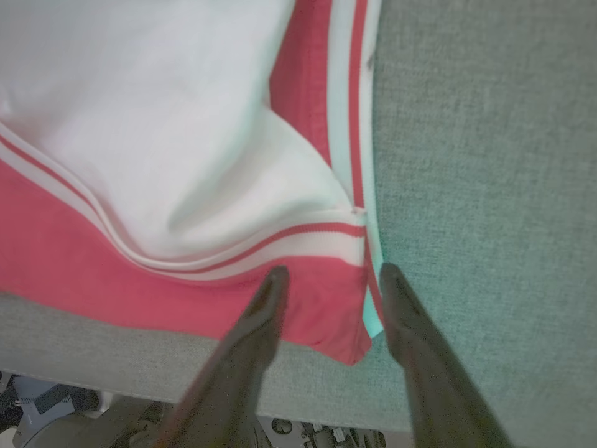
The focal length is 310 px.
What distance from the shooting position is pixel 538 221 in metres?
0.104

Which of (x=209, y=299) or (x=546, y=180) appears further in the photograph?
(x=209, y=299)

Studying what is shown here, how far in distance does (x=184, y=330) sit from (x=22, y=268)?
74 mm

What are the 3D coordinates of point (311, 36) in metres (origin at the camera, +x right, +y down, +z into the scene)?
(0.005, -0.066, 0.112)

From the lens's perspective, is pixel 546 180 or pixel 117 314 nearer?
pixel 546 180

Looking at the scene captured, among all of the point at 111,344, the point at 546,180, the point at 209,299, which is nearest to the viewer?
the point at 546,180

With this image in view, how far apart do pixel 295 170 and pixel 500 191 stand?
0.244 feet

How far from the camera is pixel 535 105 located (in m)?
0.100

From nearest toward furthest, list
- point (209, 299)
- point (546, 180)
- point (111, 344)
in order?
point (546, 180) → point (209, 299) → point (111, 344)

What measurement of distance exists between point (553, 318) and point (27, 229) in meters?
0.214

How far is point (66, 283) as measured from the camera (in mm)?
137

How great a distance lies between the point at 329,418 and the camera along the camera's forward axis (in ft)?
0.460

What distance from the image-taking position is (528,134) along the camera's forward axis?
0.334ft

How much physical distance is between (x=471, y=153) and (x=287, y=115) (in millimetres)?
68

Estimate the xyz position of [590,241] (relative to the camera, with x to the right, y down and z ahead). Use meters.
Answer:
(0.107, 0.006, 0.100)

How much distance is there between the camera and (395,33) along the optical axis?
4.18 inches

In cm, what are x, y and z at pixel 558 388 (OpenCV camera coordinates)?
(10.8, 6.8, 11.0)

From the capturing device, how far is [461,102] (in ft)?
0.344

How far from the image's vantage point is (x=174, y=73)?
0.374 ft

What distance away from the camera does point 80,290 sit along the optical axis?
13.8cm

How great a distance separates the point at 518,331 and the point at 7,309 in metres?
0.243

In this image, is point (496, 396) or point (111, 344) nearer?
point (496, 396)

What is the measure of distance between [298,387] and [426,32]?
6.03 inches
